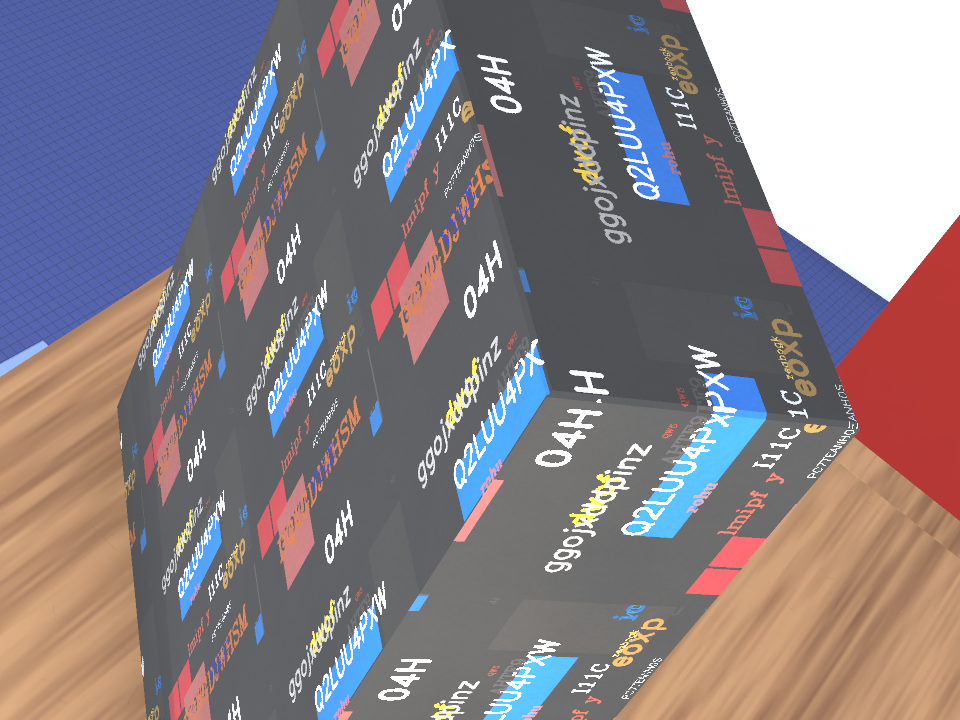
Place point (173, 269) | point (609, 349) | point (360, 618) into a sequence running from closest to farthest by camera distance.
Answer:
point (609, 349) < point (360, 618) < point (173, 269)

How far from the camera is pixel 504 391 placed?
0.979 feet

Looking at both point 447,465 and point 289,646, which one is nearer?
point 447,465

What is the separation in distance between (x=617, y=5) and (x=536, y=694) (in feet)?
0.447

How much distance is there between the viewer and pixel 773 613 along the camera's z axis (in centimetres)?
58.7

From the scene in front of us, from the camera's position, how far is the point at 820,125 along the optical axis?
3.295m

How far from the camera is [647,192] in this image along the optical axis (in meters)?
0.327

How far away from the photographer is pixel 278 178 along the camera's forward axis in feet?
1.374

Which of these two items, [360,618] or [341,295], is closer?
[360,618]

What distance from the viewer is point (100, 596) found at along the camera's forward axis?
49.4cm

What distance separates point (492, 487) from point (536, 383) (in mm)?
22

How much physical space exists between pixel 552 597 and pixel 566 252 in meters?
0.065

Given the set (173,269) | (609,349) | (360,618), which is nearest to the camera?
(609,349)

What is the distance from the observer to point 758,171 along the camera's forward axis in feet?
11.164

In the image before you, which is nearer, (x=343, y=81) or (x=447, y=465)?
(x=447, y=465)

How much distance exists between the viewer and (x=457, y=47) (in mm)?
334

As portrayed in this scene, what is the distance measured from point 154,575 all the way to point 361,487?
0.147m

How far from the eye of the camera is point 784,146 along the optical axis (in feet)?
10.993

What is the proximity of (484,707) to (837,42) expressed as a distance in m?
2.969

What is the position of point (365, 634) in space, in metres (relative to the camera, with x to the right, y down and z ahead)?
(-0.021, 0.051, 0.343)

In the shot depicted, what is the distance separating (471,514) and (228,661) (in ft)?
0.431

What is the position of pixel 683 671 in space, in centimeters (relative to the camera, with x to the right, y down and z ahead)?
(6.2, 9.4, 55.6)

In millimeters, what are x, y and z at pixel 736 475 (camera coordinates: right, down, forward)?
(44, 20, 312)
